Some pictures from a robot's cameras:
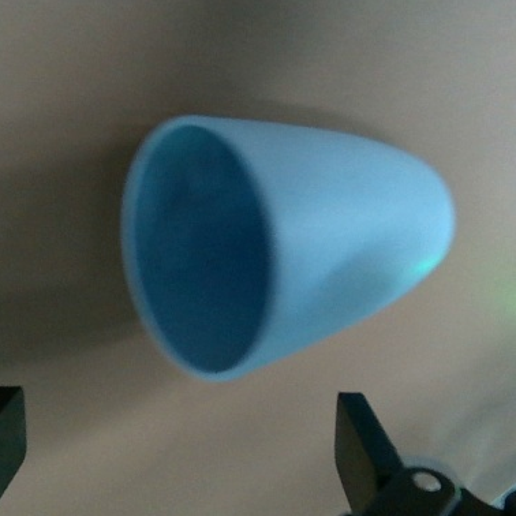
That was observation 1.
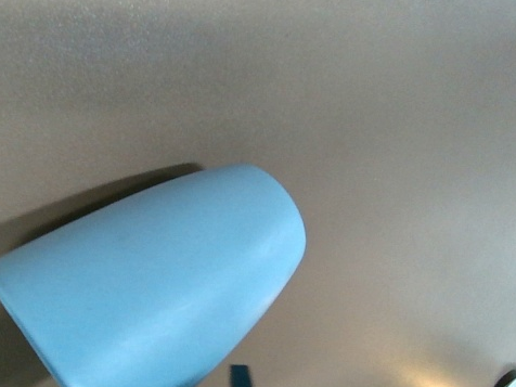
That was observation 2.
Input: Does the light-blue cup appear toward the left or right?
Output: left
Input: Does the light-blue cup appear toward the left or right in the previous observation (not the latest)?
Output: right
